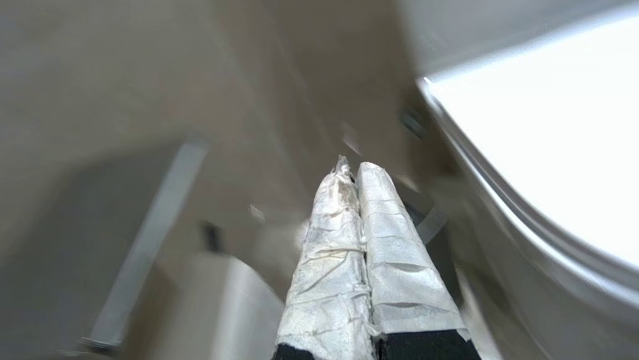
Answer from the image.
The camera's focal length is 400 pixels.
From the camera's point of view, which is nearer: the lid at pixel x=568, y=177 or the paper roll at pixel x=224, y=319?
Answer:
The paper roll
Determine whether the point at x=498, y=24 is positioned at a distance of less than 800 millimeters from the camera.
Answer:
Yes
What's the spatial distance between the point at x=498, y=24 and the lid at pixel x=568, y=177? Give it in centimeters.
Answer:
32 centimeters
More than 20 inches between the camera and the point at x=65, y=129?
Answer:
No
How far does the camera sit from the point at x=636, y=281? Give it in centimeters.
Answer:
35 centimeters
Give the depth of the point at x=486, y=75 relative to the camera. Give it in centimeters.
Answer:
67 centimeters
